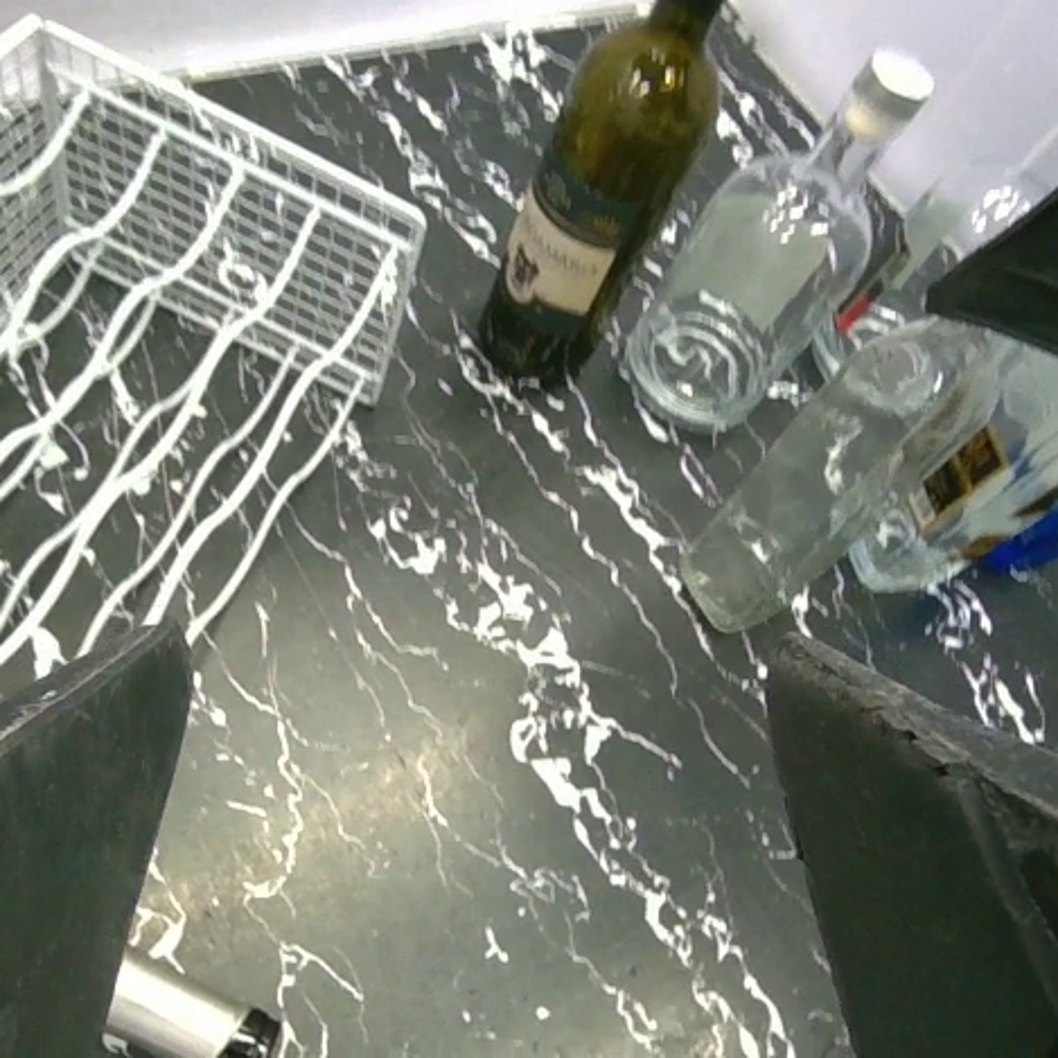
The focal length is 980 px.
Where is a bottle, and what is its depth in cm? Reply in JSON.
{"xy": [639, 111], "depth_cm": 44.9}
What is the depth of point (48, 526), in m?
0.48
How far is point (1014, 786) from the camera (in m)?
0.08
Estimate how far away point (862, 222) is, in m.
0.51
